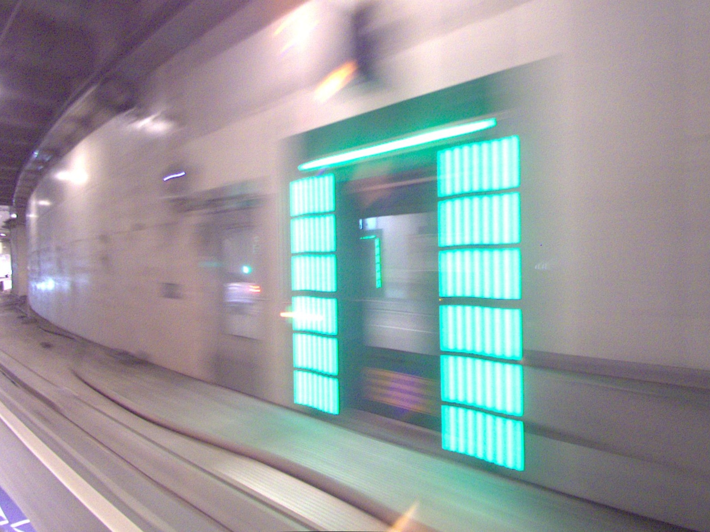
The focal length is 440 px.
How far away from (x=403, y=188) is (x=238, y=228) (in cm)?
200

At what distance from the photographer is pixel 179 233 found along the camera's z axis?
228 inches

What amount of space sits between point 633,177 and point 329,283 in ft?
7.81

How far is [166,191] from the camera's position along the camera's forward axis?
19.8ft

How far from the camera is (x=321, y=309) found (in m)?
4.01

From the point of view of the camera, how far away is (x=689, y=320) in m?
2.34

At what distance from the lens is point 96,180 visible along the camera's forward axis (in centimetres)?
809

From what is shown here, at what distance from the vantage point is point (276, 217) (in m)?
4.44

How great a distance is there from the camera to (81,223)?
29.8 feet

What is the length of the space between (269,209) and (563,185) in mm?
2788

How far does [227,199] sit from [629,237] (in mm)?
3823

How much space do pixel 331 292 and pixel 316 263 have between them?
1.20 feet

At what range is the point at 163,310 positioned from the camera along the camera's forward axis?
6169mm

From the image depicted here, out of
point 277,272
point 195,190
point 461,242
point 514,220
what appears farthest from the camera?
point 195,190

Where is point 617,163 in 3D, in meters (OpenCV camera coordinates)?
(1.46, -0.56, 2.53)

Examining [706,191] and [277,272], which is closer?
[706,191]

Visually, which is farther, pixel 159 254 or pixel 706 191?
pixel 159 254

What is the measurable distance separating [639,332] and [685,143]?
98 cm

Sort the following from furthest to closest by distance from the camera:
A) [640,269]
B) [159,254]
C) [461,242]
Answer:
[159,254] > [461,242] > [640,269]

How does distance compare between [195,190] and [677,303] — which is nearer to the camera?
[677,303]

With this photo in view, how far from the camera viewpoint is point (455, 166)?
3.46 m

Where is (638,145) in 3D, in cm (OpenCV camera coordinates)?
(153, -64, 248)

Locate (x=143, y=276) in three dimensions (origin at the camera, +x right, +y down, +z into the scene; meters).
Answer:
(-3.25, 0.16, 6.67)
